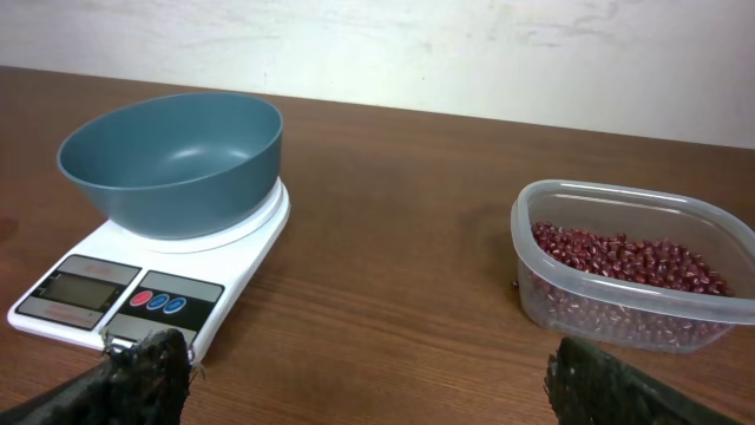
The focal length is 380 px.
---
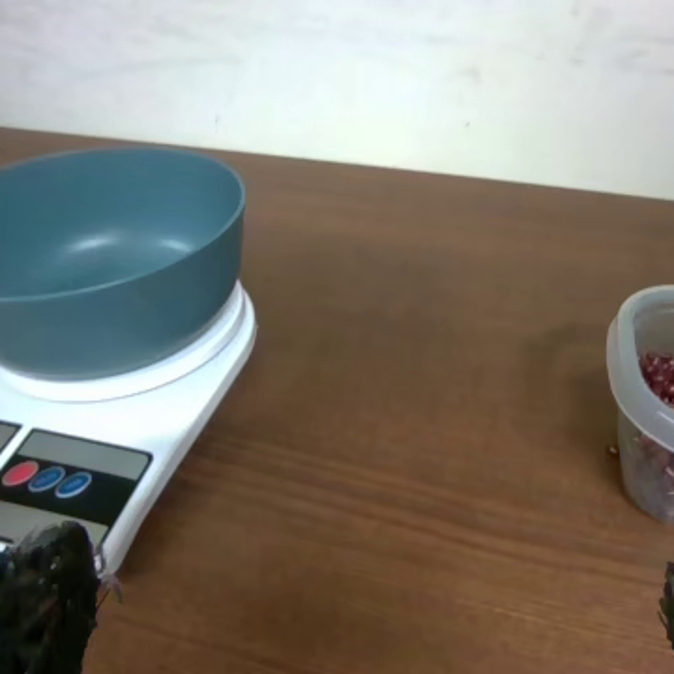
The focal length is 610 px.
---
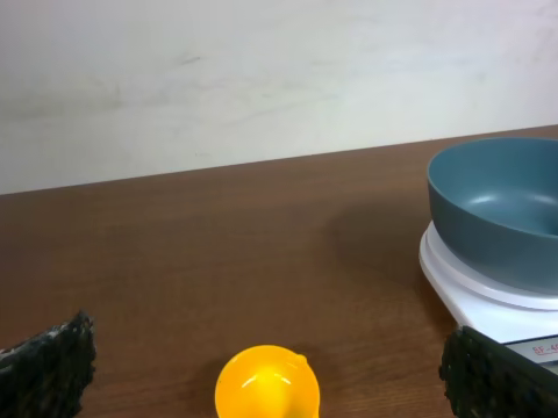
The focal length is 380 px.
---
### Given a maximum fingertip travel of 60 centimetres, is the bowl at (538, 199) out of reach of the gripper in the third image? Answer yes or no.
no

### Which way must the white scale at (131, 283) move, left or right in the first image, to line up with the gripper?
right

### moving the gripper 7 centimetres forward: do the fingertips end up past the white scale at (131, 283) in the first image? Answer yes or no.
no

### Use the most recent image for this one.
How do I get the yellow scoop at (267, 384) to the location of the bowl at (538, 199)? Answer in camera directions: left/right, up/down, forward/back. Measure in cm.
right: 25.5 centimetres, up: 12.7 centimetres, forward: 10.4 centimetres

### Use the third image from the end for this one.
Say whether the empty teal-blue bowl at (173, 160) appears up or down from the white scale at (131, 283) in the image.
up

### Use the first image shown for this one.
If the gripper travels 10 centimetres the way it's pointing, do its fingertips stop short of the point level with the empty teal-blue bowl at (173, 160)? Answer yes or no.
yes

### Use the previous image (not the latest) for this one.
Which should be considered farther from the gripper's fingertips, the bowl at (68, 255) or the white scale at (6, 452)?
the bowl

